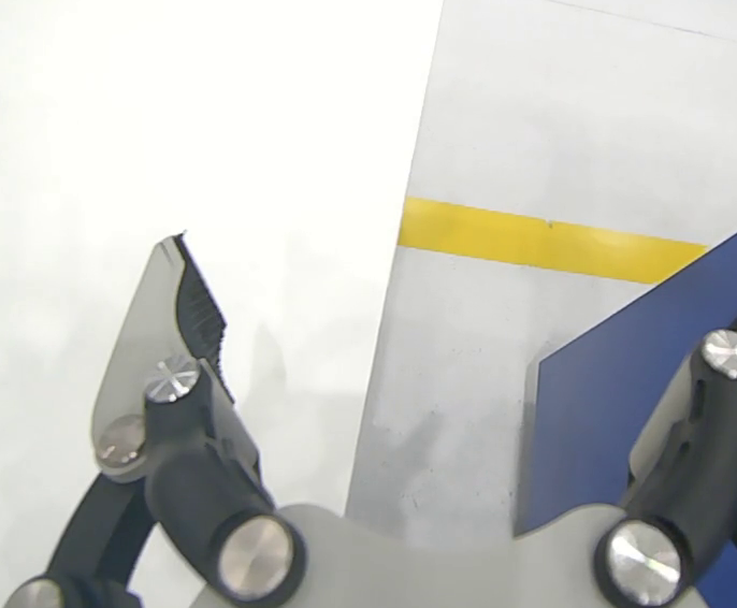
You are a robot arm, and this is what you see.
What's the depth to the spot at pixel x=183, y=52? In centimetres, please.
26.4 cm
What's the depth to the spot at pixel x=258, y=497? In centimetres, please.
8.1 cm
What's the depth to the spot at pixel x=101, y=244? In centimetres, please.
23.2 cm
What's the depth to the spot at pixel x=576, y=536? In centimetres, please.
6.3 cm
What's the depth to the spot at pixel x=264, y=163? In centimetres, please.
24.5 cm
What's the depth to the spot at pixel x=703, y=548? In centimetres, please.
6.1 cm
